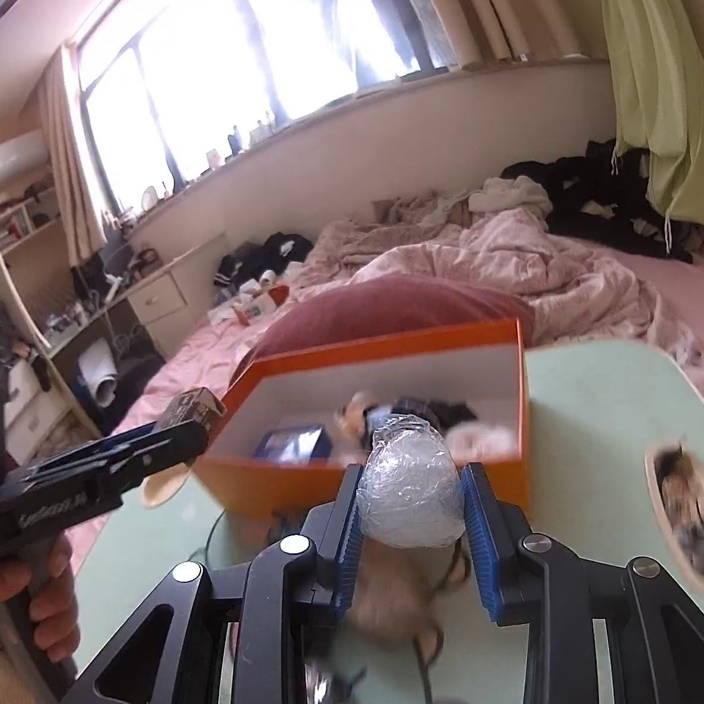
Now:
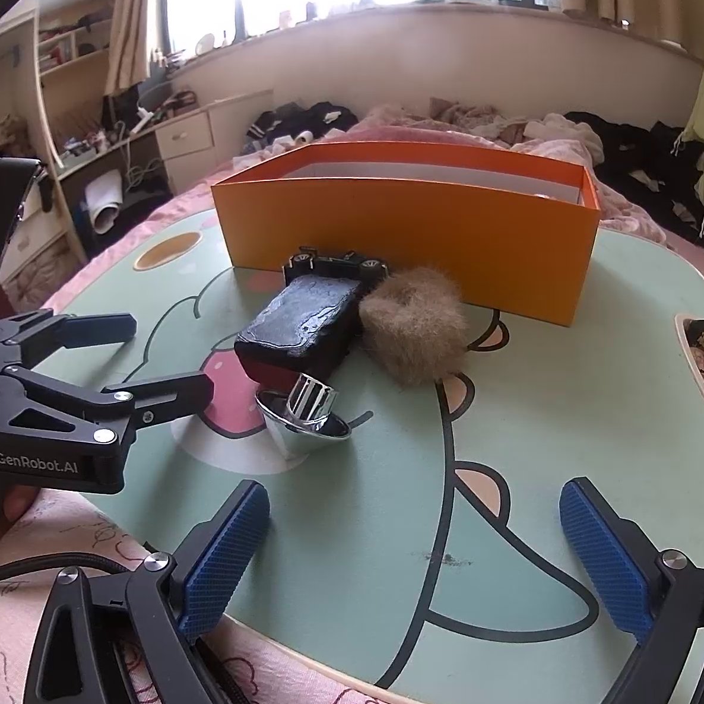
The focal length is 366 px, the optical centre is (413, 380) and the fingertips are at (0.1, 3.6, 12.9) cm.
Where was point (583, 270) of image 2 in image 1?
[526, 481]
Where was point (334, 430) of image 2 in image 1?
[339, 698]
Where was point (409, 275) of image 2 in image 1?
[366, 560]
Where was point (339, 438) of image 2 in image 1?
[345, 701]
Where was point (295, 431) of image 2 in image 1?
out of view
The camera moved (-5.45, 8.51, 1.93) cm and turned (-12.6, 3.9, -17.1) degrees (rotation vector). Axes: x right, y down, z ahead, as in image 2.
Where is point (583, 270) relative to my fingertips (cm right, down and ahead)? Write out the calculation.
In image 1: (526, 481)
Lens distortion: too large to triangulate
Depth ≈ 15.8 cm
Right of the camera ≈ 8.2 cm
Down from the camera ≈ -5.3 cm
Offset = (right, down, depth) − fingertips = (8.2, -5.3, 15.8) − (0.1, 3.6, 12.9) = (8.1, -8.9, 2.9) cm
Would closing now pinch that exact spot? no
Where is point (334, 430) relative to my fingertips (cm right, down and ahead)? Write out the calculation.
In image 1: (339, 698)
Lens distortion: too large to triangulate
Depth ≈ 12.9 cm
Right of the camera = (x − centre x) × depth ÷ focal length = (334 − 413) × 12.9 ÷ 366 = -2.8 cm
Down from the camera = (y − centre y) × depth ÷ focal length = (430 − 380) × 12.9 ÷ 366 = 1.8 cm
Offset = (right, down, depth) − fingertips = (-2.8, 1.8, 12.9) − (0.1, 3.6, 12.9) = (-2.9, -1.8, 0.0) cm
Would closing now pinch that exact spot? maybe
